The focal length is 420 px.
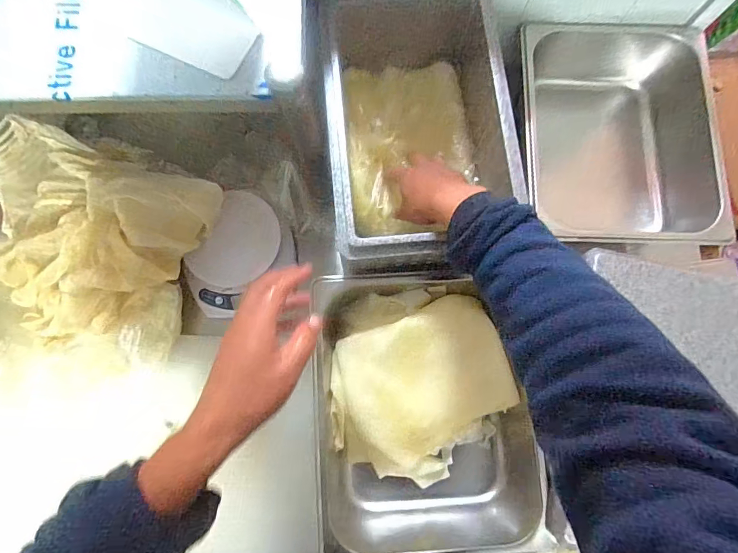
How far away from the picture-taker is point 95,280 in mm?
475

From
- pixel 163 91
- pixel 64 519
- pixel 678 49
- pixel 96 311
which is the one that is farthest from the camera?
pixel 678 49

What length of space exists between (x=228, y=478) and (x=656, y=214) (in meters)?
0.74

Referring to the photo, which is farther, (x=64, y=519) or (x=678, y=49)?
(x=678, y=49)

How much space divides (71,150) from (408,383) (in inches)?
20.49

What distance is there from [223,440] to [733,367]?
55.6 centimetres

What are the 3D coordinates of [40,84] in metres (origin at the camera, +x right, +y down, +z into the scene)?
(-0.282, -0.166, 0.359)

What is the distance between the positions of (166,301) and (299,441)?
0.900 ft

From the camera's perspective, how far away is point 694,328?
48.4 centimetres

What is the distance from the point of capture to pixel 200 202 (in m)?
0.54

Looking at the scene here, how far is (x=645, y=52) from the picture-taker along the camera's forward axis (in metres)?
0.64

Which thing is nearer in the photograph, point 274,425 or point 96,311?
point 96,311

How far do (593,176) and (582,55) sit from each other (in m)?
0.21

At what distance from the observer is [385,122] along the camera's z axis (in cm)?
58.4

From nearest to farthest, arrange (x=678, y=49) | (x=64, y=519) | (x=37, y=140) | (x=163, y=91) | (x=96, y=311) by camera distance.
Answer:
(x=64, y=519) → (x=163, y=91) → (x=96, y=311) → (x=37, y=140) → (x=678, y=49)

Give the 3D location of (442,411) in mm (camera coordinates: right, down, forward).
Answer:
(94, 172, 531)

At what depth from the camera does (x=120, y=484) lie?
0.30 m

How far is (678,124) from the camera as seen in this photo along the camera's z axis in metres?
0.63

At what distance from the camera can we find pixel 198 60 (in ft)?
1.21

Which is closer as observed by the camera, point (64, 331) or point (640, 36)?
point (64, 331)

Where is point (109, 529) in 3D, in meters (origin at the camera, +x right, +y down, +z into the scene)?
(-0.181, 0.177, 0.293)

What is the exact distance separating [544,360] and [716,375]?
30.5 centimetres

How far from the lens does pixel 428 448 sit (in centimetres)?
54.0
